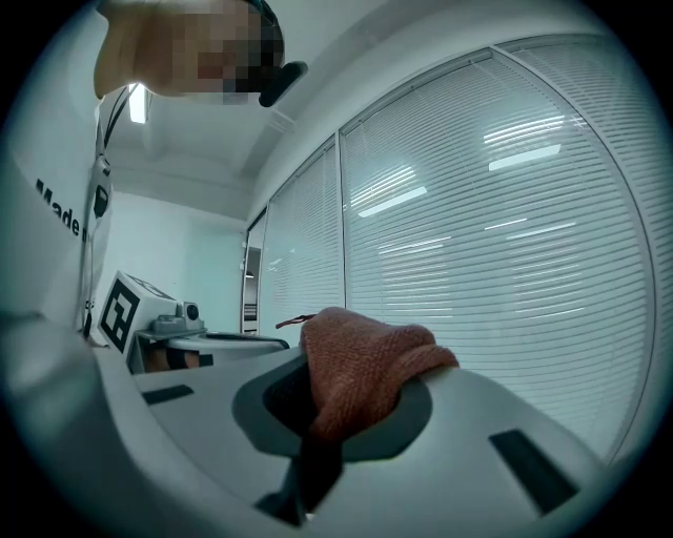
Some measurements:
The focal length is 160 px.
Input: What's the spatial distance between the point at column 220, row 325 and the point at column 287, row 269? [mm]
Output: 1572 millimeters
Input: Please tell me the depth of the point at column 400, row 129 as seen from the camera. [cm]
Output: 58.0 centimeters
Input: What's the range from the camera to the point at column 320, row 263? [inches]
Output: 32.7 inches
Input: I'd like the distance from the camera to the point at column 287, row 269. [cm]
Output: 106.8 centimeters
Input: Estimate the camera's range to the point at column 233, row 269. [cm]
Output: 197.7 centimeters
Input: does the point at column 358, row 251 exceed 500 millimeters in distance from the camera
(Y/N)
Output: Y
